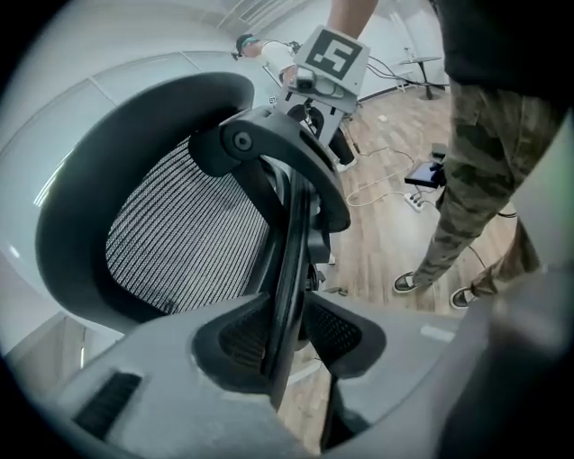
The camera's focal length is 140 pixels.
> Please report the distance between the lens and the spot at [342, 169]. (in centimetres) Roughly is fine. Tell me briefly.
Depth: 148 centimetres.
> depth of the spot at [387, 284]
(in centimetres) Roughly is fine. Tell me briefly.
Roughly 70 centimetres.
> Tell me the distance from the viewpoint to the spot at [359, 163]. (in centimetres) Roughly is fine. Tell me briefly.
Roughly 137 centimetres from the viewpoint.
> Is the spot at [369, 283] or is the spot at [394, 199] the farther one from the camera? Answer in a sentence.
The spot at [394, 199] is the more distant one.
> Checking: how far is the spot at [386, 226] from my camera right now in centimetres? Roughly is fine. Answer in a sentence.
It's about 89 centimetres away.
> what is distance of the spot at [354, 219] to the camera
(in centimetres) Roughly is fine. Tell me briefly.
Estimated at 109 centimetres.
